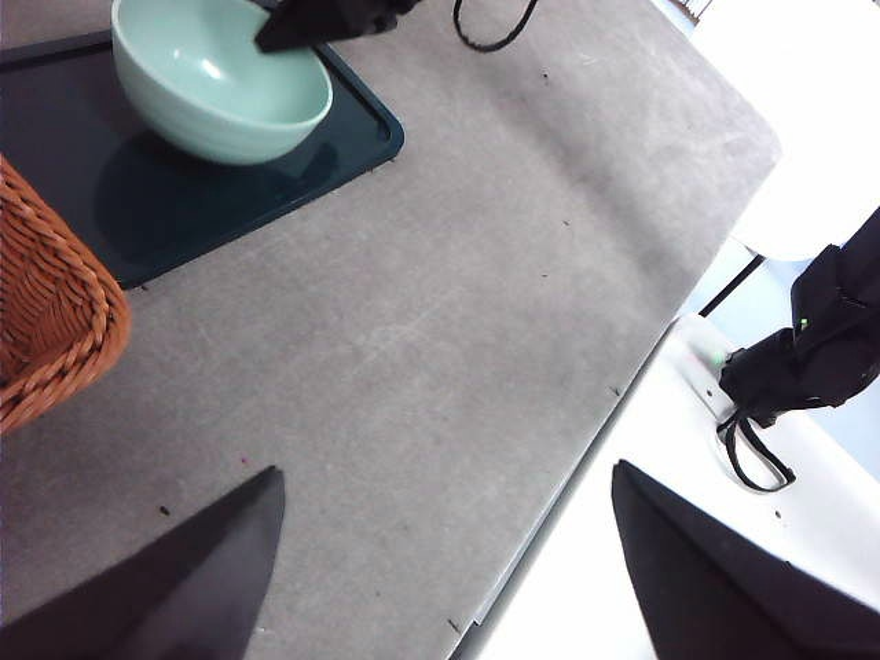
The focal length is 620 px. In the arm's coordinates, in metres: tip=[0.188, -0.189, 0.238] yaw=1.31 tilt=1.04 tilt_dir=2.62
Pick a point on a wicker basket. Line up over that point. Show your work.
Wicker basket: at (65, 316)
Where the gripper would land: (261, 654)
Offset right in the image ≈ -0.115 m
Offset up in the image ≈ 0.116 m
Image right, in the arm's axes = (cos(yaw), sin(yaw)) = (cos(1.31), sin(1.31)) = (0.258, 0.966)
Image up, in the arm's axes = (-sin(yaw), cos(yaw)) = (-0.966, 0.258)
Move = offset right × image right + offset up × image up = -0.115 × (0.258, 0.966) + 0.116 × (-0.966, 0.258) = (-0.142, -0.081) m
New position = tip + move = (0.188, -0.189) + (-0.142, -0.081) = (0.046, -0.270) m
Distance to move = √((-0.142)² + (-0.081)²) = 0.163 m
Lined up already (within 0.02 m)? 0.163 ≥ 0.02, so no
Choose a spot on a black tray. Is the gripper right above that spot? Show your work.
Black tray: at (151, 206)
Where the gripper would land: (261, 654)
Offset right in the image ≈ -0.106 m
Offset up in the image ≈ 0.223 m
Image right, in the arm's axes = (cos(yaw), sin(yaw)) = (cos(1.31), sin(1.31)) = (0.258, 0.966)
Image up, in the arm's axes = (-sin(yaw), cos(yaw)) = (-0.966, 0.258)
Move = offset right × image right + offset up × image up = -0.106 × (0.258, 0.966) + 0.223 × (-0.966, 0.258) = (-0.243, -0.045) m
New position = tip + move = (0.188, -0.189) + (-0.243, -0.045) = (-0.055, -0.234) m
Distance to move = √((-0.243)² + (-0.045)²) = 0.247 m
Lined up (within 0.02 m)? 0.247 ≥ 0.02, so no
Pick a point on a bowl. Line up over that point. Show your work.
Bowl: at (230, 83)
Where the gripper would land: (261, 654)
Offset right in the image ≈ -0.085 m
Offset up in the image ≈ 0.326 m
Image right, in the arm's axes = (cos(yaw), sin(yaw)) = (cos(1.31), sin(1.31)) = (0.258, 0.966)
Image up, in the arm's axes = (-sin(yaw), cos(yaw)) = (-0.966, 0.258)
Move = offset right × image right + offset up × image up = -0.085 × (0.258, 0.966) + 0.326 × (-0.966, 0.258) = (-0.337, 0.002) m
New position = tip + move = (0.188, -0.189) + (-0.337, 0.002) = (-0.149, -0.187) m
Distance to move = √((-0.337)² + 0.002²) = 0.337 m
Lined up already (within 0.02 m)? 0.337 ≥ 0.02, so no
